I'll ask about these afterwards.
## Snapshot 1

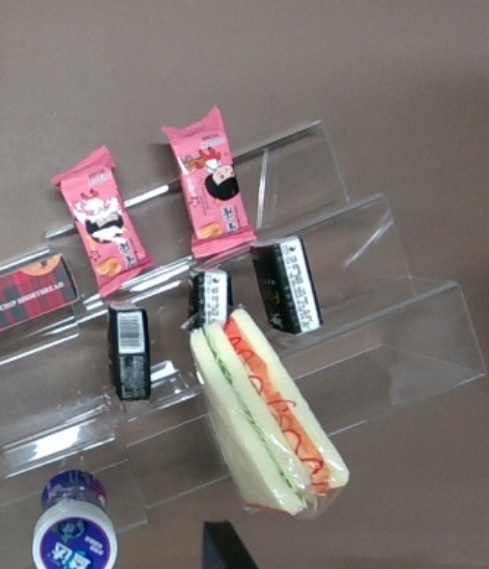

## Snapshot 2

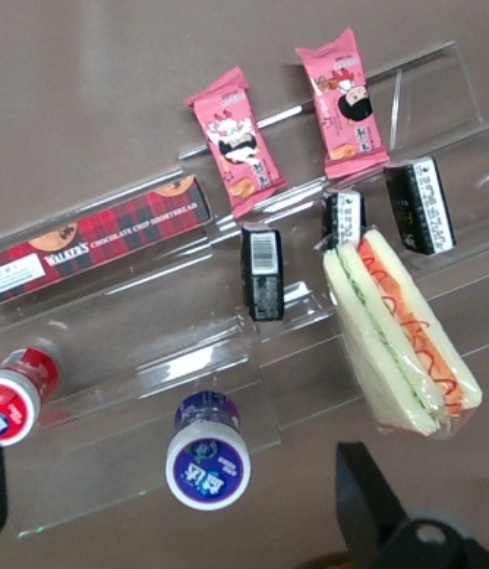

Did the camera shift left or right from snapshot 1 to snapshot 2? Left.
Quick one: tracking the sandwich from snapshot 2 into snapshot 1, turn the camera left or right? Left.
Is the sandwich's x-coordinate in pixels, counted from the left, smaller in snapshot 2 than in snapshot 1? No.
